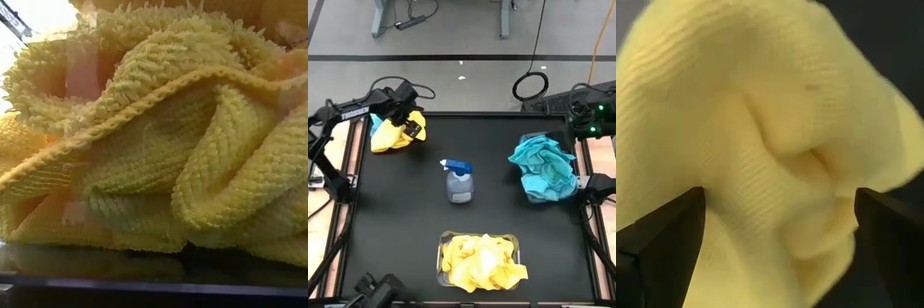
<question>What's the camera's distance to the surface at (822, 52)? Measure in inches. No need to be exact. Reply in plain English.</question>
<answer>4 in.</answer>
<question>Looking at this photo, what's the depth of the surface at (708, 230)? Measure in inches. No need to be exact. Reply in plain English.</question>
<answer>It's about 4 in away.</answer>
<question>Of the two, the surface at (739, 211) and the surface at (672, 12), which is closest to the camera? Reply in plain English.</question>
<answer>That would be the surface at (672, 12).</answer>
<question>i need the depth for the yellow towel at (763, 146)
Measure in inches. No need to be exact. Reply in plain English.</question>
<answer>Depth: 4 in.</answer>
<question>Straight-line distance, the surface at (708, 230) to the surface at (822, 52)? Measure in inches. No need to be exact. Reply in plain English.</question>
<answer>I'd say 3 in.</answer>
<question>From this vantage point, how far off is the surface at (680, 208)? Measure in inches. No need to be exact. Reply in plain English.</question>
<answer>Somewhere near 3 in.</answer>
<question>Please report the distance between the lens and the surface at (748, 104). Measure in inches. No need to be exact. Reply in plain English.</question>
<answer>It's about 4 in away.</answer>
